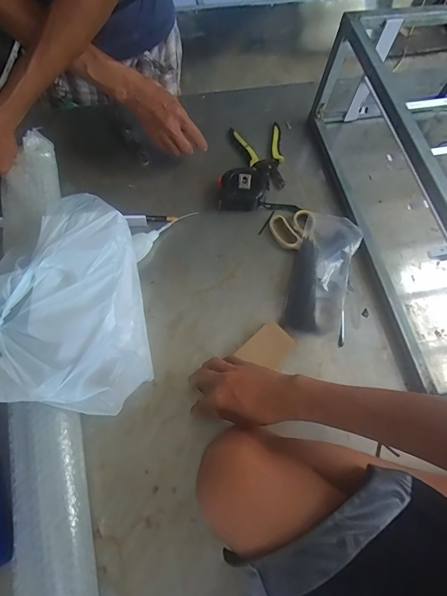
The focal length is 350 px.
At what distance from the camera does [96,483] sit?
485 mm

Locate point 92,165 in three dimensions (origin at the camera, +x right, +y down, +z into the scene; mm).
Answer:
(-253, -258, 677)

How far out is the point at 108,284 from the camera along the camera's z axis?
436 millimetres

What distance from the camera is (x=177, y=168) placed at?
0.65 meters

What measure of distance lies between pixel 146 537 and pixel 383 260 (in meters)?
0.56

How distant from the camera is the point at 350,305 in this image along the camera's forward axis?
59.3 cm

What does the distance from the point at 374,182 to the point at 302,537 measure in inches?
23.95

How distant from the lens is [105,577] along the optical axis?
444 mm

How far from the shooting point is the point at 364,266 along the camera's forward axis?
2.024 ft

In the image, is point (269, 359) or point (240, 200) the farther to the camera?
point (240, 200)

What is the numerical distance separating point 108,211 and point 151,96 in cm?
22.9

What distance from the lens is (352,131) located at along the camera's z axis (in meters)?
0.73

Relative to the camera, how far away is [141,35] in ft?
2.16

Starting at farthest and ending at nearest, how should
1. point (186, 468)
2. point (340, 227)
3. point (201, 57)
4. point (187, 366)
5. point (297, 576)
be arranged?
1. point (201, 57)
2. point (340, 227)
3. point (187, 366)
4. point (186, 468)
5. point (297, 576)

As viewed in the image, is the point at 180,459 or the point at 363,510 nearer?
the point at 363,510

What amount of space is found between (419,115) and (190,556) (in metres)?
0.89

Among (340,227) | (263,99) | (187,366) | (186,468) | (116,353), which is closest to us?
(116,353)

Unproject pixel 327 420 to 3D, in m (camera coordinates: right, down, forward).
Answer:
(0.110, 0.129, 0.378)

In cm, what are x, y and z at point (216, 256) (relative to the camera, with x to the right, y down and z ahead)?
(-1.3, -7.4, 62.0)

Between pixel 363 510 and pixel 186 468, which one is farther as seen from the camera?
pixel 186 468

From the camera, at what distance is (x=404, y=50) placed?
1.58 meters

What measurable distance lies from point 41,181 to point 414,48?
179.0 centimetres

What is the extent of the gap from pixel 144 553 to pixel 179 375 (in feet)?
0.74
